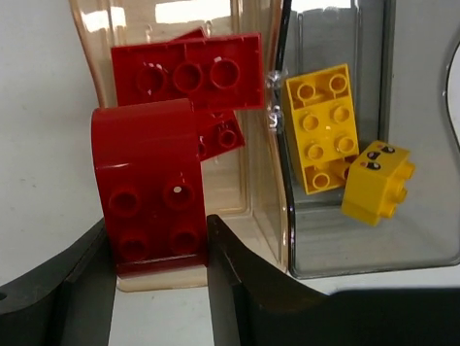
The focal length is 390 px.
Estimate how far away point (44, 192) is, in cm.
22.9
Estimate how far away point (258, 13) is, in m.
0.195
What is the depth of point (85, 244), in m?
0.111
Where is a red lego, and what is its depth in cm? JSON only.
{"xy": [146, 144], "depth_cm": 11.4}
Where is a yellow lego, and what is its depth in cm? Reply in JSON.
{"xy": [378, 175], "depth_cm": 18.2}
